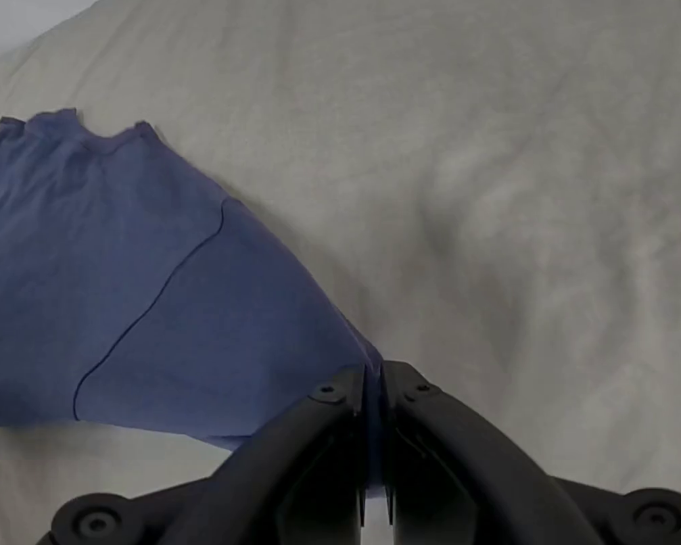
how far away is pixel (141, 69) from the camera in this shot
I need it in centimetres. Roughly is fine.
37
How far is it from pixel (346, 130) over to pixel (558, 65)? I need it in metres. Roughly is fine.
0.18
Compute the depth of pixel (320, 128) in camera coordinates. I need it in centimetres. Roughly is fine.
26
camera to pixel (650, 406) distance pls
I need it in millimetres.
138
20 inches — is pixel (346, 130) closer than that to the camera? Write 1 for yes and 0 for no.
1
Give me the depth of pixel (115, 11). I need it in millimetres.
567
